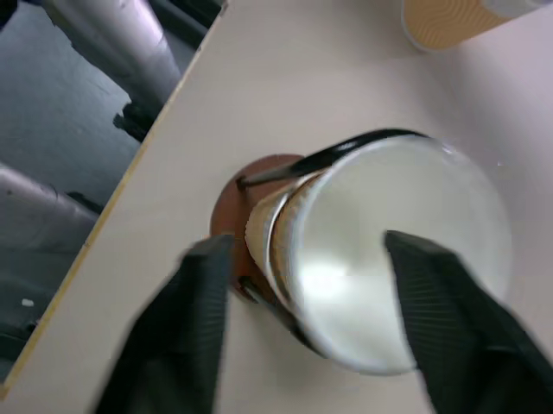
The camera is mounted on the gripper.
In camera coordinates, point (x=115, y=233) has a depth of 8.3 in.
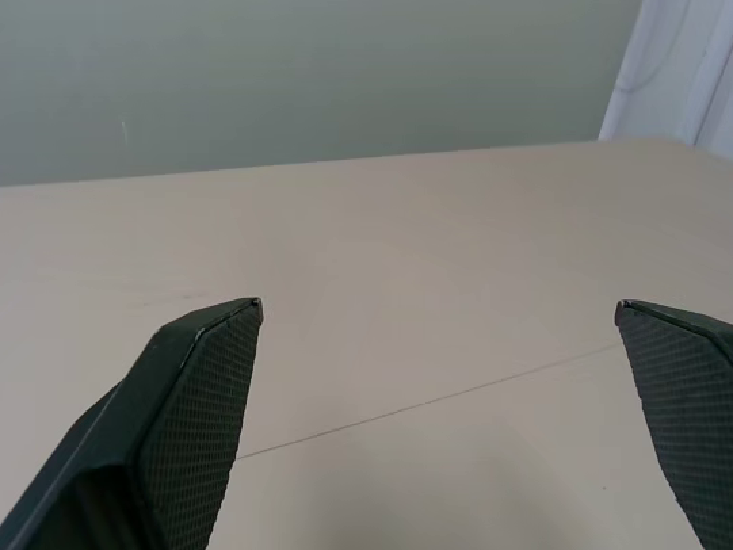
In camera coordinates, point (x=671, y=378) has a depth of 3.3 in.
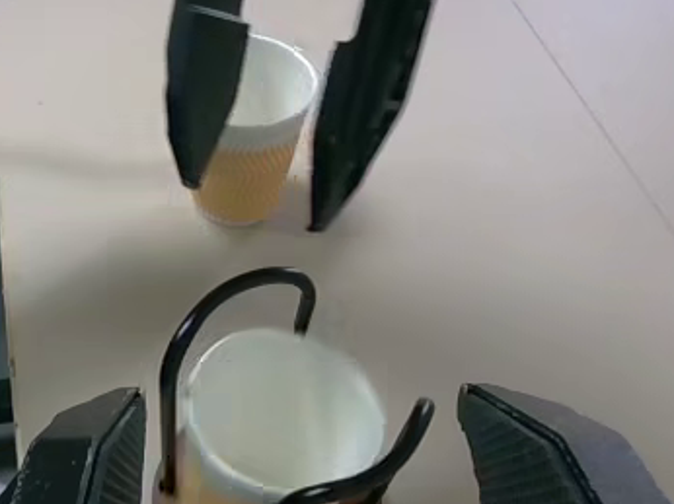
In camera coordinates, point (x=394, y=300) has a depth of 16.8 in.
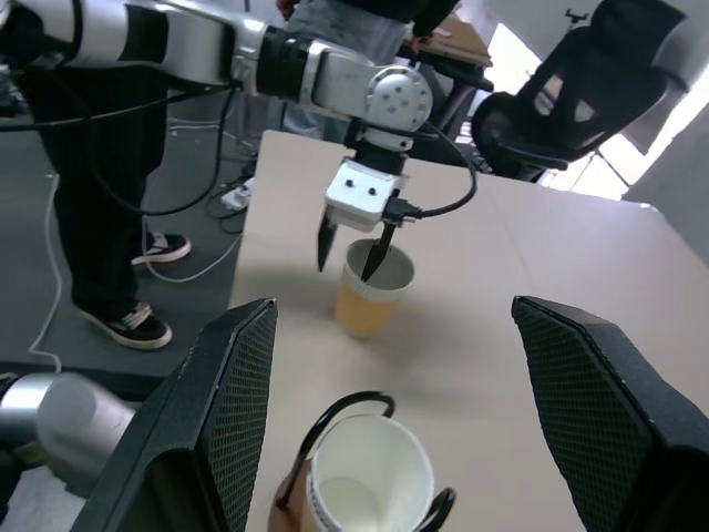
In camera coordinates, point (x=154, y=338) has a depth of 45.4 in.
